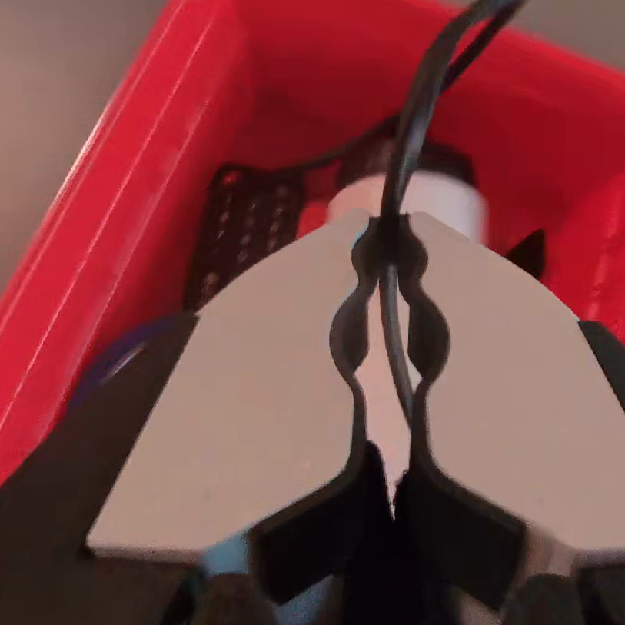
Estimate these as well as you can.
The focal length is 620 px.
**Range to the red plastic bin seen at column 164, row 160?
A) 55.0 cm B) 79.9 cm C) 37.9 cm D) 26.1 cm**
D

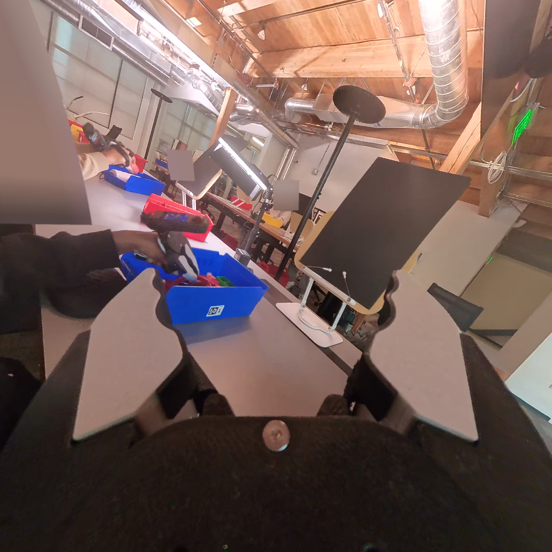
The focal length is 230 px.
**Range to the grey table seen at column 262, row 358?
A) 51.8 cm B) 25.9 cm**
A

